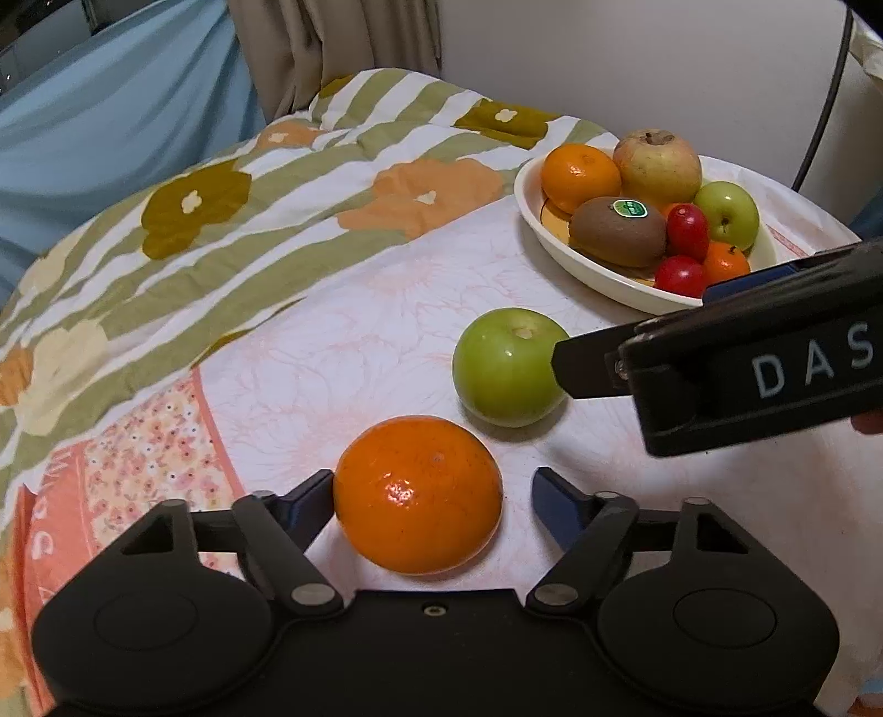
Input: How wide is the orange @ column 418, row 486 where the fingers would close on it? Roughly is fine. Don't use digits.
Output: six centimetres
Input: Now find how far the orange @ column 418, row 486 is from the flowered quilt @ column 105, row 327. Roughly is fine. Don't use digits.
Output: sixty-seven centimetres
